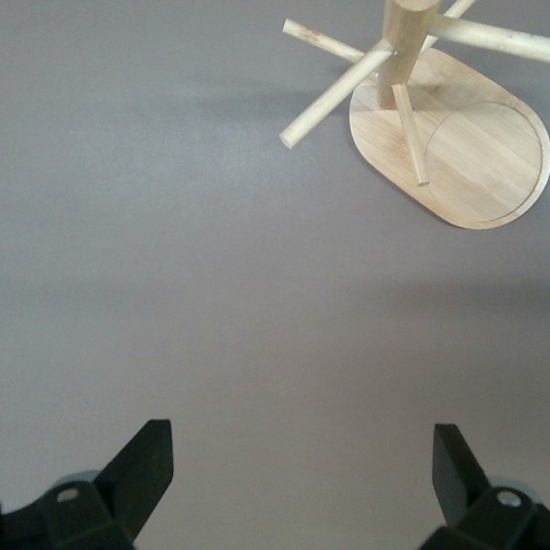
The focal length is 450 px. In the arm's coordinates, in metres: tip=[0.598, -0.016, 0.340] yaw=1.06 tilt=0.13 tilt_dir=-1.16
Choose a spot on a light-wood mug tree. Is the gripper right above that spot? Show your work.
Light-wood mug tree: pixel (461, 143)
Where the gripper would land: (345, 276)
Offset right in the image ≈ 0.122 m
Offset up in the image ≈ 0.141 m
Image right, in the arm's axes = (cos(yaw), sin(yaw)) = (cos(1.06), sin(1.06)) = (0.489, 0.872)
Image up, in the arm's axes = (-sin(yaw), cos(yaw)) = (-0.872, 0.489)
Move = offset right × image right + offset up × image up = 0.122 × (0.489, 0.872) + 0.141 × (-0.872, 0.489) = (-0.063, 0.175) m
New position = tip + move = (0.598, -0.016) + (-0.063, 0.175) = (0.535, 0.159) m
Distance to move = √((-0.063)² + 0.175²) = 0.186 m
Lined up (within 0.02 m)? 0.186 ≥ 0.02, so no
